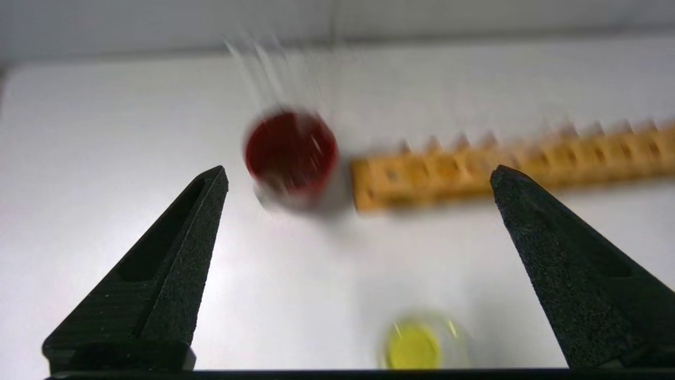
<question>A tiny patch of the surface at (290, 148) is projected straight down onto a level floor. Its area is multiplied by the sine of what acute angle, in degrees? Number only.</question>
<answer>31</answer>
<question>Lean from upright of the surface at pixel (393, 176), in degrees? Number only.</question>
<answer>87</answer>
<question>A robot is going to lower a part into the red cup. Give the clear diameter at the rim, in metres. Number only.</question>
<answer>0.072</answer>
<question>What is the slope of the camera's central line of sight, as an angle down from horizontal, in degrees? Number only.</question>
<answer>74</answer>
